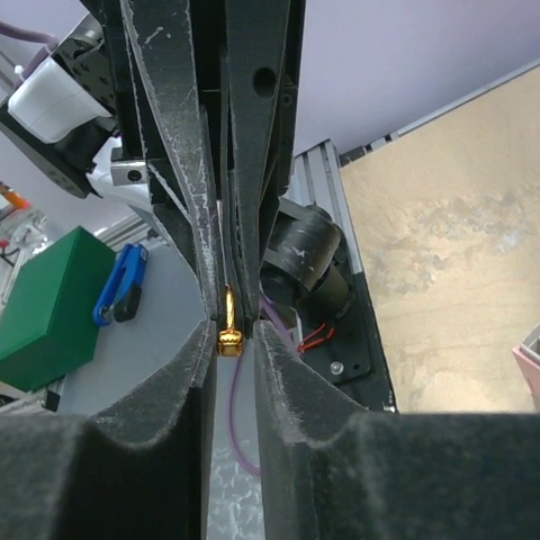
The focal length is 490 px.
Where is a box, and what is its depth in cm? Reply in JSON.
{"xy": [46, 334], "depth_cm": 69.4}
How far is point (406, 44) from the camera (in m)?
0.620
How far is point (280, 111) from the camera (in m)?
0.173
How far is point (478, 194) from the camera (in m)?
0.533
